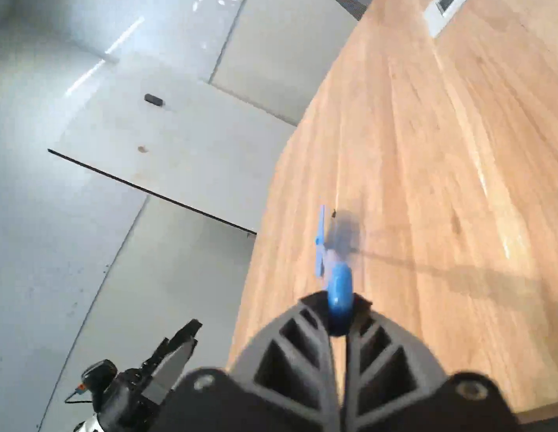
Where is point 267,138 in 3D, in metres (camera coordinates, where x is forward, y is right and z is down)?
(3.016, -0.103, -0.614)

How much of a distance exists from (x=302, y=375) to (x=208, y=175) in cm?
250.6

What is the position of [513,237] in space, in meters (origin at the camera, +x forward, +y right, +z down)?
(0.251, 0.168, 0.017)

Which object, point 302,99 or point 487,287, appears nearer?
point 487,287

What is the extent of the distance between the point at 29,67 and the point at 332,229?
10.325 ft

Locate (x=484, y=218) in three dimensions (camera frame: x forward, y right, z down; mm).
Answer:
(287, 164, 2)

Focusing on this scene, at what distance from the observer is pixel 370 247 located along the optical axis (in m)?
0.456

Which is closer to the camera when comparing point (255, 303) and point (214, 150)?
point (255, 303)

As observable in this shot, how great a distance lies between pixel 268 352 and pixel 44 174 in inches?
105.58

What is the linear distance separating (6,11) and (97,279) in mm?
2552

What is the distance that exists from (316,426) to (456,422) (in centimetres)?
2.7

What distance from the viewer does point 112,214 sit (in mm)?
2401

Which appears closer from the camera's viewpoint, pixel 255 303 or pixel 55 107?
pixel 255 303

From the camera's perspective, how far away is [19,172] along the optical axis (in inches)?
89.82

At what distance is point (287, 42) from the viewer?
286.5 cm

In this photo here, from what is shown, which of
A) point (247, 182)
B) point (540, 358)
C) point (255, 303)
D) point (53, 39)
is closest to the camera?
point (540, 358)

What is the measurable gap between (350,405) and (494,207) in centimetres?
26.1

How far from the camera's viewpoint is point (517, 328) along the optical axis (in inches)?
8.70

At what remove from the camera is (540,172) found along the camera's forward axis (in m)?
0.247

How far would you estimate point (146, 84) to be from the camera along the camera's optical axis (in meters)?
2.772

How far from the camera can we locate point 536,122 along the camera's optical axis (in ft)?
0.876

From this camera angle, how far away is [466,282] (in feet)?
0.925

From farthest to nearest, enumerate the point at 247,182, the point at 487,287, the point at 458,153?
the point at 247,182, the point at 458,153, the point at 487,287
